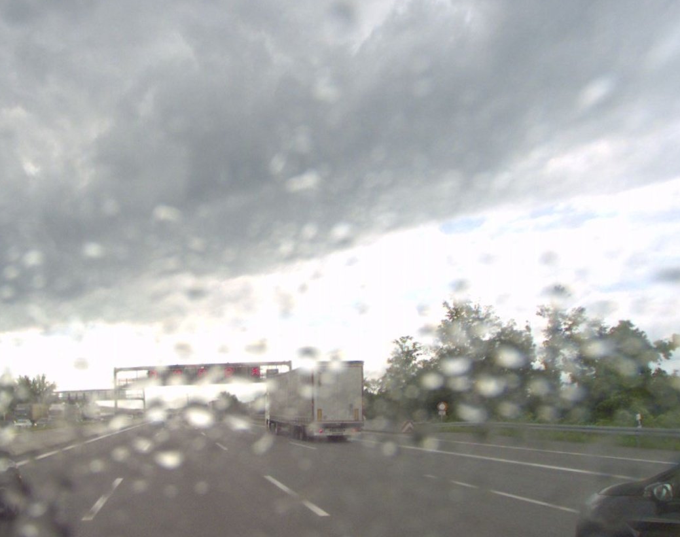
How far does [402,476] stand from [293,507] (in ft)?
19.1

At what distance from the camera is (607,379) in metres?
48.2

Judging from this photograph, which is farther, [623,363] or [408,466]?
[623,363]

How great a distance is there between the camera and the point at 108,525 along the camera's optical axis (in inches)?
302

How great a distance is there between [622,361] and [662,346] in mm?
3280

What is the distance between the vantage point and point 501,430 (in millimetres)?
42376

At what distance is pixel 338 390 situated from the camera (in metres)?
30.7

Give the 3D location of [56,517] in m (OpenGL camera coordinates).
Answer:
(-4.06, -3.51, -8.20)

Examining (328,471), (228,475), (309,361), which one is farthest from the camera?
(309,361)

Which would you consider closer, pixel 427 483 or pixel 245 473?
pixel 427 483

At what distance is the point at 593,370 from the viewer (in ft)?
169

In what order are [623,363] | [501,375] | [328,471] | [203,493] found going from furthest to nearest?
[501,375]
[623,363]
[328,471]
[203,493]

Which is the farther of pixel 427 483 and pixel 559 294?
pixel 559 294

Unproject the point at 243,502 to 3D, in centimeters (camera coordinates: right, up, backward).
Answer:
(-154, -382, -1019)

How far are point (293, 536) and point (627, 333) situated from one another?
4826cm

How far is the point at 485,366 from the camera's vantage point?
69219 mm

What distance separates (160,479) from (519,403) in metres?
50.6

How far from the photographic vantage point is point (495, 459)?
20385mm

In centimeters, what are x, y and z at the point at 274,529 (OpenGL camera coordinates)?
(-79, -326, -780)

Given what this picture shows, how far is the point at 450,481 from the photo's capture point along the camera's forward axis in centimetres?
1425

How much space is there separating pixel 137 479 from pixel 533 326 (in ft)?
175

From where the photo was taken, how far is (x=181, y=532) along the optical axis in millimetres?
7446

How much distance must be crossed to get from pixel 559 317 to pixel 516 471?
46551mm
